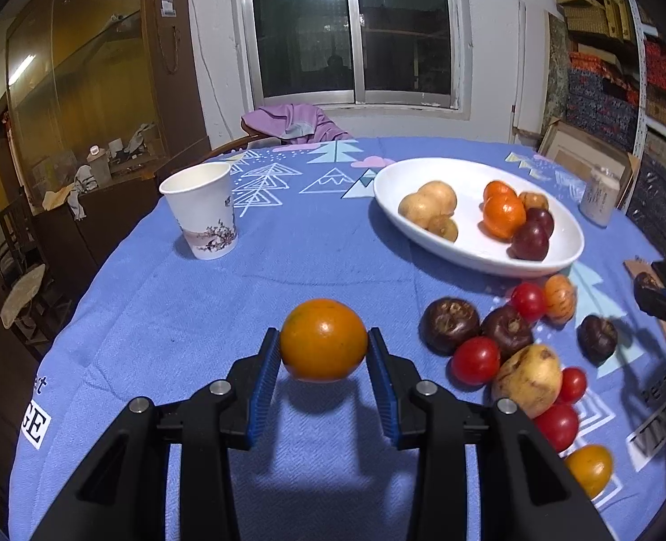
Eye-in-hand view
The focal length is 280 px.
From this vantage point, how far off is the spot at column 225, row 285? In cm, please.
Somewhere near 22.9 centimeters.
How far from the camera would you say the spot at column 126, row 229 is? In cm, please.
That's 89.7 centimeters.
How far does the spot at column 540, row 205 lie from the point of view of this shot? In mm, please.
Maybe 250 millimeters.
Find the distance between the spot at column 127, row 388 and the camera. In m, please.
Roughly 0.144 meters from the viewpoint.
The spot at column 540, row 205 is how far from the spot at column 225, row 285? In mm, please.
Roughly 352 millimeters.
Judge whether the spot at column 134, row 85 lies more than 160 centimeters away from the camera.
Nope
